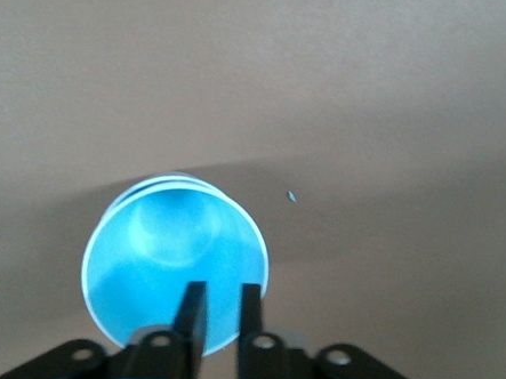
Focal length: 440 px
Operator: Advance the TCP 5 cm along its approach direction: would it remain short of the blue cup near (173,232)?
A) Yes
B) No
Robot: A)
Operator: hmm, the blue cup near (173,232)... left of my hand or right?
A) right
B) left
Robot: B)
